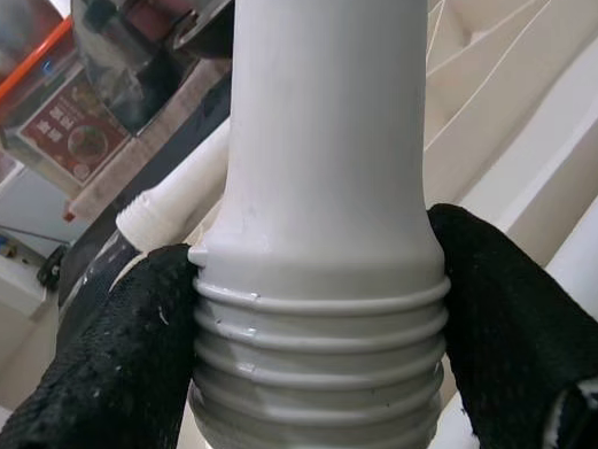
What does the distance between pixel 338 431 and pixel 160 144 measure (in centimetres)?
112.7

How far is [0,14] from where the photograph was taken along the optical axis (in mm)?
1005

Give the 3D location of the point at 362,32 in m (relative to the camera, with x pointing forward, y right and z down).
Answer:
(0.074, 0.010, -0.030)

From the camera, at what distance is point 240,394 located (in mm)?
76

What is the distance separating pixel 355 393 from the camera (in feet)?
0.237

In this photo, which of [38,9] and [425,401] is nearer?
[425,401]

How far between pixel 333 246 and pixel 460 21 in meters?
0.324

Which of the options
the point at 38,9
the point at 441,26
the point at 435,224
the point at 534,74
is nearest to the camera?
the point at 435,224

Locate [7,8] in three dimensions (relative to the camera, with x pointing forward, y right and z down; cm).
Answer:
(101.1, -65.4, -48.4)

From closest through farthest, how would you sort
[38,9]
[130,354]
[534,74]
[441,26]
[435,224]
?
[130,354], [435,224], [534,74], [441,26], [38,9]

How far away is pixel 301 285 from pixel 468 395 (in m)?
0.034

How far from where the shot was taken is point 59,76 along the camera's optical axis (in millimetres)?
1021

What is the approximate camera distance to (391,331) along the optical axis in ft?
0.240

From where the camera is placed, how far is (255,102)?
0.079 metres

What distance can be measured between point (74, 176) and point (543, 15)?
1.089 m

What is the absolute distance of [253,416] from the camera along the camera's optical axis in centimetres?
7.4

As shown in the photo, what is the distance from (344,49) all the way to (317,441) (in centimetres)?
6.1

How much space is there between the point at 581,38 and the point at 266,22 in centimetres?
23.6

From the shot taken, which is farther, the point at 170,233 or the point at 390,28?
the point at 170,233

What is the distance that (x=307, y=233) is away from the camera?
0.074m

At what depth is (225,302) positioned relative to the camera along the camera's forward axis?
0.076 metres

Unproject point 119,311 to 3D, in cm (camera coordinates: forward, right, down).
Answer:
(6.8, -2.6, 1.3)

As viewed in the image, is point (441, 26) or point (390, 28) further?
point (441, 26)
